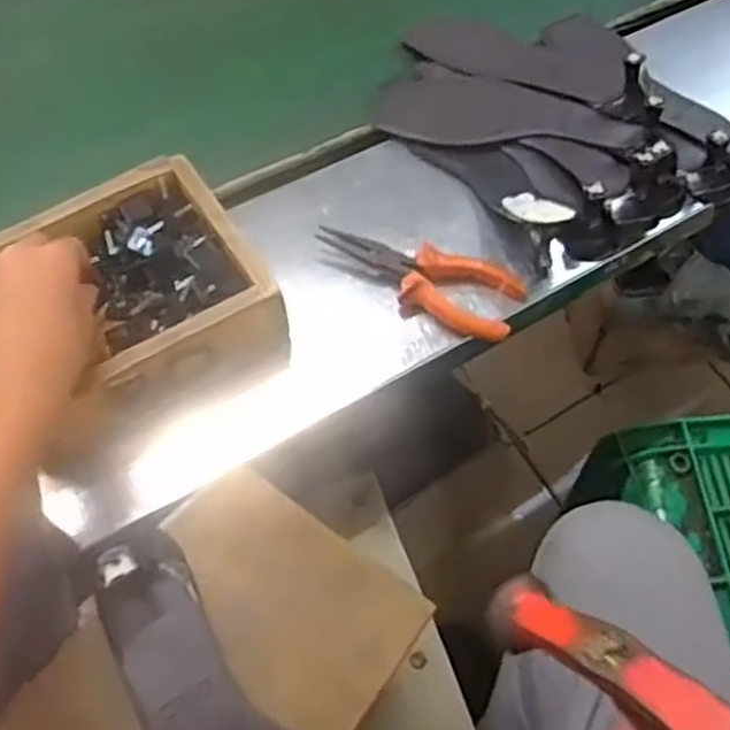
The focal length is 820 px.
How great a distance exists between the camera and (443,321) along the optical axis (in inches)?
23.02

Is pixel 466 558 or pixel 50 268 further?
pixel 466 558

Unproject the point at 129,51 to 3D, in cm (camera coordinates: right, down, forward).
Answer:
(-21.8, -29.4, 75.8)

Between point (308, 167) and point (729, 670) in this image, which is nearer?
point (729, 670)

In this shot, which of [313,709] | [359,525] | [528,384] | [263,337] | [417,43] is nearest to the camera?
[313,709]

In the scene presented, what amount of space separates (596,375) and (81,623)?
115.0 cm

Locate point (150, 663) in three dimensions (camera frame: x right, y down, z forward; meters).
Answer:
(-0.110, 0.153, 0.458)

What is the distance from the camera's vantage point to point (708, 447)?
0.775 meters

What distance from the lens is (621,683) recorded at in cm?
33.9

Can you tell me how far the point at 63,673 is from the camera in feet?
1.513

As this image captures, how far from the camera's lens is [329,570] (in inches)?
19.02

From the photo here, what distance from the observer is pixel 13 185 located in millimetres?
735

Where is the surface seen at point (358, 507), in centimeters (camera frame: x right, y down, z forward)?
(-0.3, 10.9, 65.9)

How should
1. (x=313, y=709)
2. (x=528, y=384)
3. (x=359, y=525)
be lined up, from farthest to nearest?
(x=528, y=384)
(x=359, y=525)
(x=313, y=709)

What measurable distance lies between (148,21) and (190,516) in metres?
0.499

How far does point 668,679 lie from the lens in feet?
1.085

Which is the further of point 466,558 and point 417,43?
point 466,558

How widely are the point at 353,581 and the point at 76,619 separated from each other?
0.494ft

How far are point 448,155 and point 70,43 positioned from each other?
0.371 metres

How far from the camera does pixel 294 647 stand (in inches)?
18.16

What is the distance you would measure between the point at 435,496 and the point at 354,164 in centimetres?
74.6

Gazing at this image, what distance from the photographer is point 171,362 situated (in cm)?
53.5

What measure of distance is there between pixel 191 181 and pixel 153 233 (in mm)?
46
